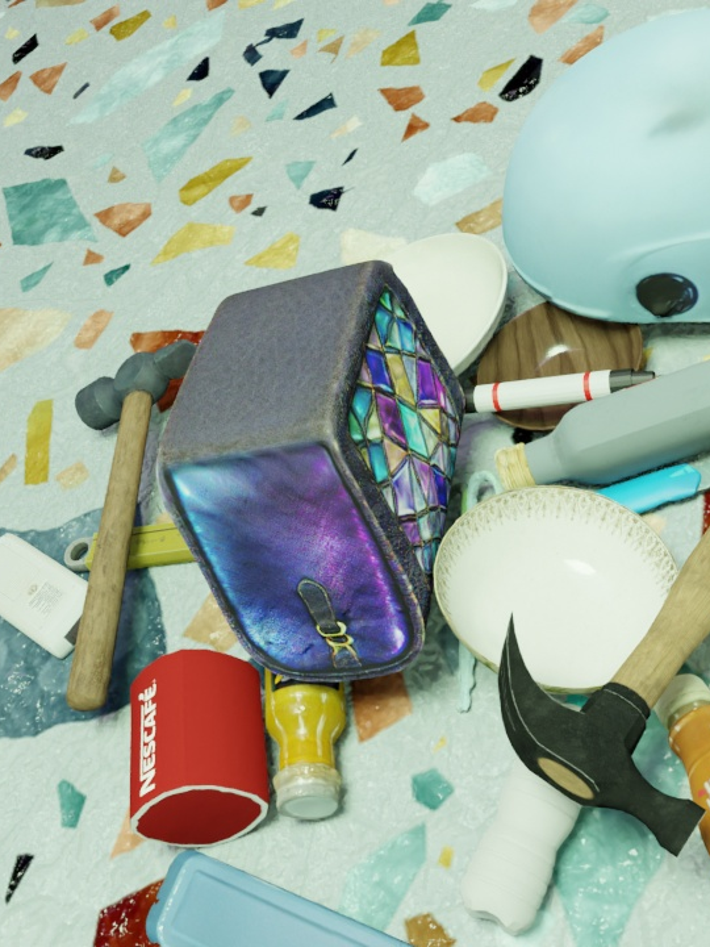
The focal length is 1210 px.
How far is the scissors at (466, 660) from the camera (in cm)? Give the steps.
Edge pixels: (489, 469), (457, 708)
Real size parallel to the image plane ~ 16.0 cm
Apparent size = sqrt((489 - 457)**2 + (708 - 469)**2) = 241 px
Distance from the camera = focal length * real size / apparent size = 1210 * 16.0 / 241 = 80.3 cm
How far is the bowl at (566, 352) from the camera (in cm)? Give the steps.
Edge pixels: (500, 419), (638, 326)
Real size parallel to the image plane ~ 11.8 cm
Apparent size = sqrt((638 - 500)**2 + (419 - 326)**2) = 166 px
Distance from the camera = focal length * real size / apparent size = 1210 * 11.8 / 166 = 86.0 cm
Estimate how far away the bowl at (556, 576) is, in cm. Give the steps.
Edge pixels: (433, 573), (678, 573)
Real size parallel to the image plane ~ 14.7 cm
Apparent size = 678 - 433 = 245 px
Distance from the camera = focal length * real size / apparent size = 1210 * 14.7 / 245 = 72.6 cm
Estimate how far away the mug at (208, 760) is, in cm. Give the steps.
Edge pixels: (199, 649), (199, 846)
Real size parallel to the image plane ~ 12.8 cm
Apparent size = 846 - 649 = 197 px
Distance from the camera = focal length * real size / apparent size = 1210 * 12.8 / 197 = 78.6 cm
